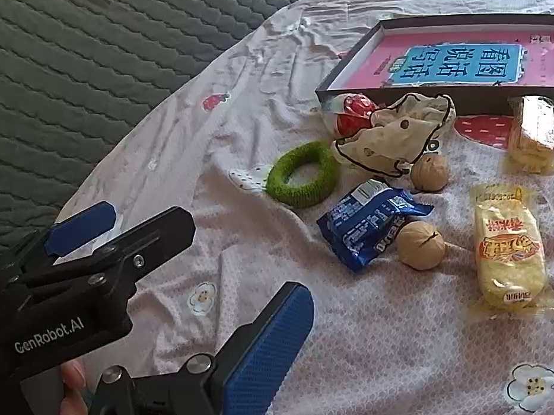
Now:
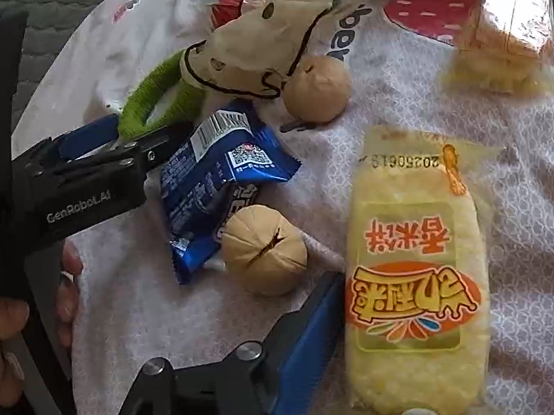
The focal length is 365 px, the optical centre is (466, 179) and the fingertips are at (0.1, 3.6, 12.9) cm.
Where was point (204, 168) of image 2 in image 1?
[372, 208]
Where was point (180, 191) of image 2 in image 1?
[352, 220]
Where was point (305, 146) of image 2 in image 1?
[431, 200]
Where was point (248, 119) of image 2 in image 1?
[388, 186]
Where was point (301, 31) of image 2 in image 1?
[423, 137]
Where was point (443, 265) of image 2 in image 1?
[522, 234]
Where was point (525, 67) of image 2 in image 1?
[546, 158]
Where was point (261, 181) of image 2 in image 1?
[412, 214]
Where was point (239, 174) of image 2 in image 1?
[401, 209]
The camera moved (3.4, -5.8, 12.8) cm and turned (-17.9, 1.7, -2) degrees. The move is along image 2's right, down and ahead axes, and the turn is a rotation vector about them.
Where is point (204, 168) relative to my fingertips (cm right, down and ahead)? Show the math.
In image 1: (372, 208)
Lens distortion: too large to triangulate
Depth by eye ≈ 12.5 cm
Right of the camera ≈ -11.1 cm
Down from the camera ≈ -0.4 cm
From the fingertips = (right, down, depth) - fingertips = (-11.1, -0.4, 12.5) - (0.1, 3.6, 12.9) = (-11.2, -4.0, -0.4) cm
If I closed now, would that point be between the fingertips? no
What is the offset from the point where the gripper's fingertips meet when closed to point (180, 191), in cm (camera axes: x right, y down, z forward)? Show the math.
In image 1: (352, 220)
Lens distortion: too large to triangulate
Depth by eye ≈ 12.2 cm
Right of the camera ≈ -12.4 cm
Down from the camera ≈ 0.5 cm
From the fingertips = (right, down, depth) - fingertips = (-12.4, 0.5, 12.2) - (0.1, 3.6, 12.9) = (-12.5, -3.1, -0.7) cm
If I closed now, would that point be between the fingertips? no
